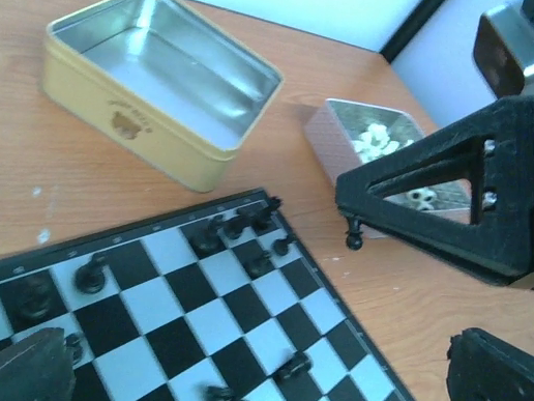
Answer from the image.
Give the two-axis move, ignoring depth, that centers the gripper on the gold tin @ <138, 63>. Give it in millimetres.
132 millimeters left; 30 millimeters up
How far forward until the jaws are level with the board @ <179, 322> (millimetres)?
about 138 millimeters
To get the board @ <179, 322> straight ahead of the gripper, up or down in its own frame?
down
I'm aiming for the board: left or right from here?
left
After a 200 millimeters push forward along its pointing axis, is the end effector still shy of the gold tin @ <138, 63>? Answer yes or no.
yes
